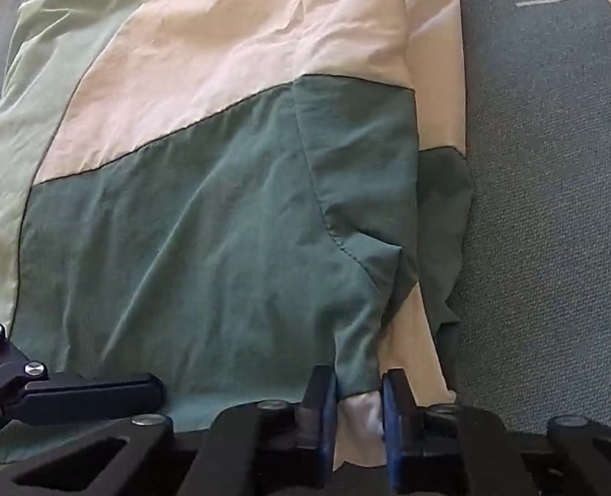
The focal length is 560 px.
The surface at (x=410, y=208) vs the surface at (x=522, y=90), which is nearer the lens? the surface at (x=410, y=208)
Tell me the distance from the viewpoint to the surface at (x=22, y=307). 23.0 centimetres
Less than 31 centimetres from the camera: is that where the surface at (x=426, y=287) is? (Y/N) Y
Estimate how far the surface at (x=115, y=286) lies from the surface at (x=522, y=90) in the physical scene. 18.3 centimetres
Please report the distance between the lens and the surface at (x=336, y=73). 19.5 centimetres
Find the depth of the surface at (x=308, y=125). 19.0 centimetres
